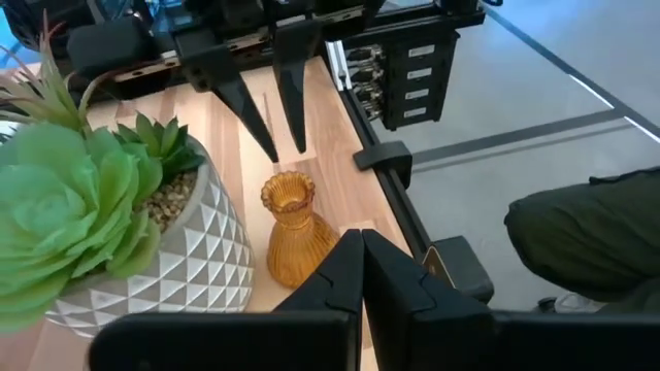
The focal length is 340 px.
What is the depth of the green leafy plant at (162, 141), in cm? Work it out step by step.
True size ≈ 5.2 cm
Edges: (137, 115), (191, 170)
Size in pixels = √((191 - 137)² + (170 - 115)²) = 77 px
Depth = focal length × true size / size in pixels = 340 × 5.2 / 77 = 23.0 cm
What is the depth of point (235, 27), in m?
0.22
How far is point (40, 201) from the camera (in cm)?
16.2
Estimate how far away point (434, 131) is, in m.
1.76
